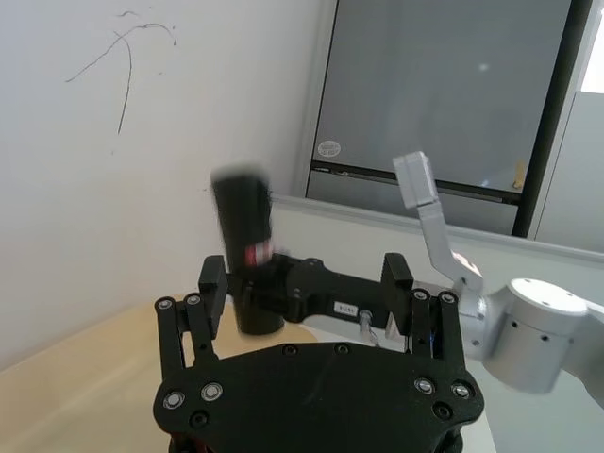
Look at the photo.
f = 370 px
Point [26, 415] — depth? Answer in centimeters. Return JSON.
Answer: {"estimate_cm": 37.3}
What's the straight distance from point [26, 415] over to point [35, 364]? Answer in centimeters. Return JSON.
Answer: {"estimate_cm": 4.9}
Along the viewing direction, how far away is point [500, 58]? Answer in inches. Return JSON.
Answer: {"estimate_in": 50.8}
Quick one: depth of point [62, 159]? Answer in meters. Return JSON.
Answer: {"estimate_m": 0.397}
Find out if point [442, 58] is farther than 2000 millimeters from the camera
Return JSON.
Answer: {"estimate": false}
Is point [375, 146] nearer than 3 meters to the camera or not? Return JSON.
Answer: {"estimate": true}
